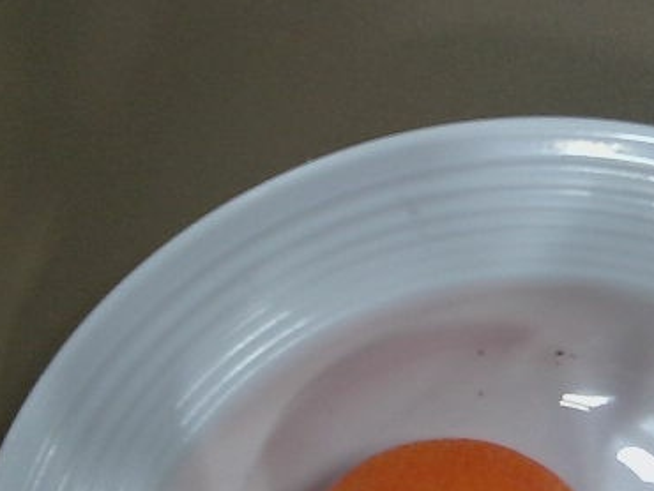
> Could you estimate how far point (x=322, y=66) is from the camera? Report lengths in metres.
About 0.179 metres.
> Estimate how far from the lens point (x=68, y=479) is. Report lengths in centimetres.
Roughly 15.6 centimetres from the viewpoint.
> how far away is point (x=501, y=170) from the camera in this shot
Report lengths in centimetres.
I'd estimate 14.3 centimetres.
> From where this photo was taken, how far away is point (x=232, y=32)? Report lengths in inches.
About 7.1 inches from the camera.
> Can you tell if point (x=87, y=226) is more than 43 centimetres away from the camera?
Nope
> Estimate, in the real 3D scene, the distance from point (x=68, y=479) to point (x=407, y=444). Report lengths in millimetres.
The distance is about 65 millimetres.
